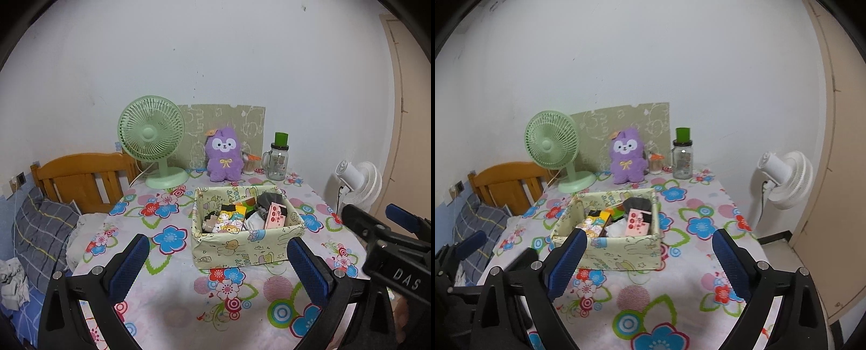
3D dist the plain white wall @ column 216, row 67 to the patterned green board @ column 223, row 123 - 0.253m
camera depth of the patterned green board @ column 223, row 123 - 0.671m
depth order the plain white wall @ column 216, row 67 vs the wooden bed headboard @ column 81, row 178 - farther - the wooden bed headboard
range to the spot at column 203, row 258 - 0.270m
larger camera distance the spot at column 227, row 298 or the spot at column 274, row 257 - the spot at column 274, row 257
camera-to-spot at column 249, row 281 distance - 0.269m
the wooden bed headboard @ column 81, row 178 to the spot at column 227, row 298 dist - 0.927m
